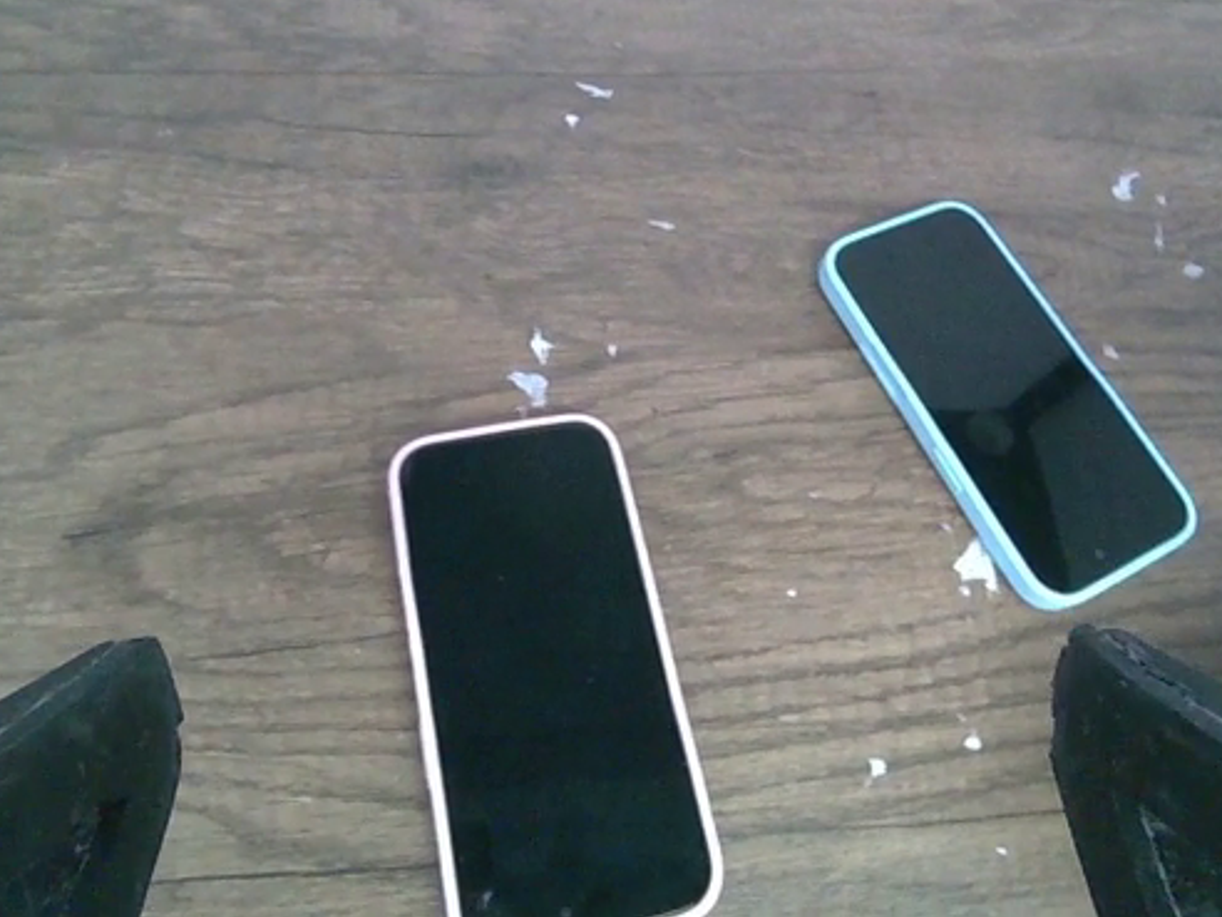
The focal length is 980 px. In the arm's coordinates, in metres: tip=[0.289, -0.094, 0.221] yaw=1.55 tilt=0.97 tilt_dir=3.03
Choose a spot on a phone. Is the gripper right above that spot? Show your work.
Phone: pixel (562, 766)
Going straight down, the gripper lands at: (524, 827)
Error right in the image ≈ 0.010 m
Error up in the image ≈ 0.016 m
Image right, in the arm's axes = (cos(yaw), sin(yaw)) = (cos(1.55), sin(1.55)) = (0.021, 1.000)
Image up, in the arm's axes = (-sin(yaw), cos(yaw)) = (-1.000, 0.021)
Move = error right × image right + error up × image up = 0.010 × (0.021, 1.000) + 0.016 × (-1.000, 0.021) = (-0.016, 0.010) m
New position = tip + move = (0.289, -0.094) + (-0.016, 0.010) = (0.273, -0.084) m
Distance to move = √((-0.016)² + 0.010²) = 0.019 m
Lined up (within 0.02 m)? 0.019 < 0.02, so yes
